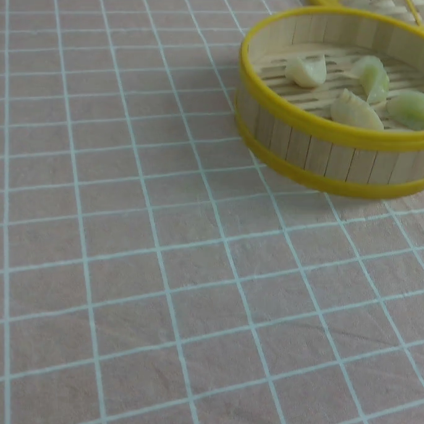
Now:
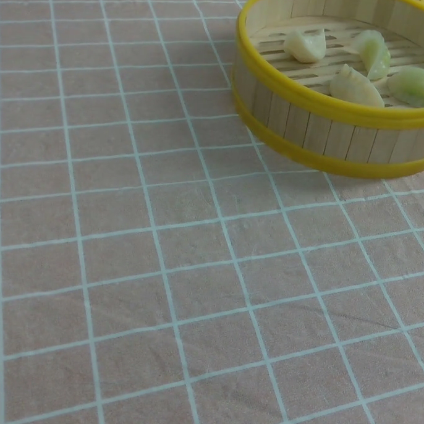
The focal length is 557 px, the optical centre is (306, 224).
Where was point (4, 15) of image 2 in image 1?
[13, 44]
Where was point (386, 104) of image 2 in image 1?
[385, 126]
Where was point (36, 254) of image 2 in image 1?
[43, 275]
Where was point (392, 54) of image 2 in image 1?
[391, 78]
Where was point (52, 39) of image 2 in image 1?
[60, 66]
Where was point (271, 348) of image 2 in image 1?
[273, 366]
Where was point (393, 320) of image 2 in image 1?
[393, 337]
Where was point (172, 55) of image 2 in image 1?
[176, 81]
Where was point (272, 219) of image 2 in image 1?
[274, 239]
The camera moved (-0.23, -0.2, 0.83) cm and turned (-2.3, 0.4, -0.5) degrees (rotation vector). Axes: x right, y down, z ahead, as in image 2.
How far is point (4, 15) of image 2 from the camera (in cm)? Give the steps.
Same point in image 1: (13, 44)
Lens distortion: small
Without the rotation = (13, 44) rotated by (2.3, -0.4, 0.5) degrees = (6, 16)
Disparity in x = 6 - 4 = 2 px, too small to triangulate
Depth by eye ≈ 54.8 cm
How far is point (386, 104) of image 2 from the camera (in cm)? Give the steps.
Same point in image 1: (385, 126)
Lens distortion: small
Without the rotation = (385, 126) rotated by (2.3, -0.4, 0.5) degrees = (383, 104)
Disparity in x = 383 - 386 = -3 px, too small to triangulate
Depth by eye ≈ 51.1 cm
